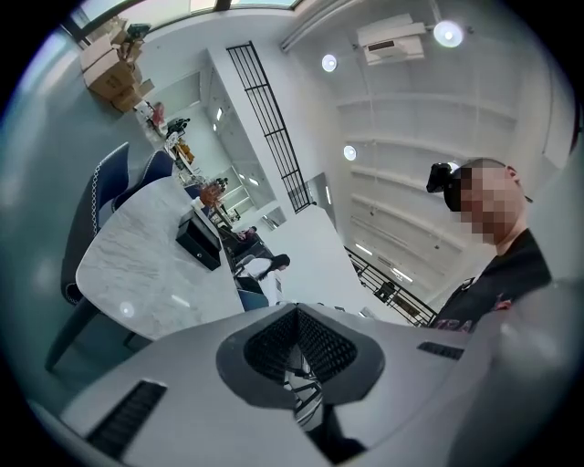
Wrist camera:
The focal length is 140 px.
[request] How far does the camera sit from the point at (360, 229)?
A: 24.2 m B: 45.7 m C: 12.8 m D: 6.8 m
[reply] D
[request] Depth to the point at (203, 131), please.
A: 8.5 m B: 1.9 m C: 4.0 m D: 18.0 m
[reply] C
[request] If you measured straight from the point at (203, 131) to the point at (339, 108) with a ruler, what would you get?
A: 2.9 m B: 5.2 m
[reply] B
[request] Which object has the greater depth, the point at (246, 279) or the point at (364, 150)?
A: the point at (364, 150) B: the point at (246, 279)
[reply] A
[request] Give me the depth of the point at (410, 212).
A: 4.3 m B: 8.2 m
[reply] A
